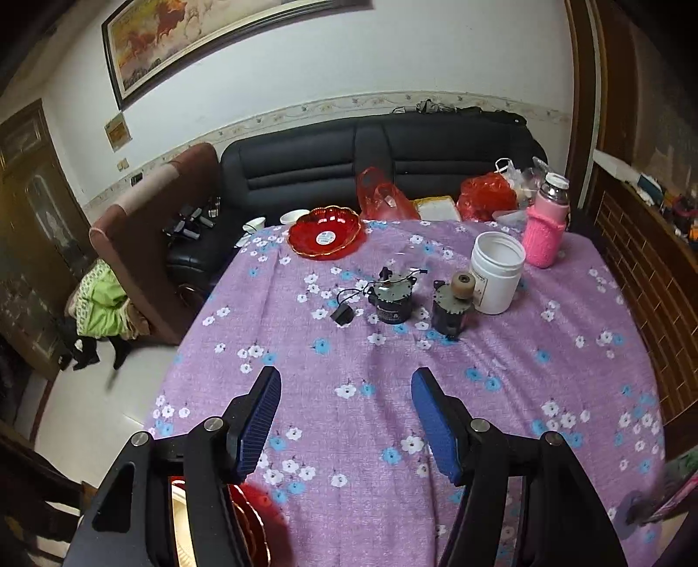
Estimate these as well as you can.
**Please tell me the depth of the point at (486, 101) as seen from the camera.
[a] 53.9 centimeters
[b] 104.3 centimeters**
[b]

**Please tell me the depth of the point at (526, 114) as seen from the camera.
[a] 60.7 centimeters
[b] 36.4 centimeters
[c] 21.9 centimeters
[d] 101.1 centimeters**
[d]

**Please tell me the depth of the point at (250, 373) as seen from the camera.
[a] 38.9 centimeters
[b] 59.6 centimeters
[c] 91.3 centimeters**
[a]

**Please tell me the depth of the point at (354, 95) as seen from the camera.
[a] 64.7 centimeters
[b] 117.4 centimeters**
[b]

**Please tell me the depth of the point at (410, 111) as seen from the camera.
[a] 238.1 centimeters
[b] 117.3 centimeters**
[b]

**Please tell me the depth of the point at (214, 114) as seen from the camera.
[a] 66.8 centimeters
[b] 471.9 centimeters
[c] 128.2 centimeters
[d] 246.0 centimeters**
[c]

